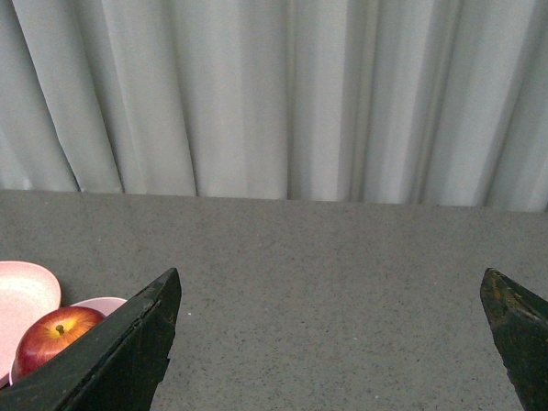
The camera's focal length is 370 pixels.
**Question:** Horizontal and vertical move so the jaws point at the apple?
1: right: 215 millimeters / up: 192 millimeters 2: left: 215 millimeters / down: 192 millimeters 3: right: 215 millimeters / down: 192 millimeters 4: left: 215 millimeters / up: 192 millimeters
**Answer:** 2

**Question:** Measured only along the gripper's pointing direction, how far away from the fingertips is the apple?
1: 144 millimeters 2: 72 millimeters 3: 287 millimeters
**Answer:** 1

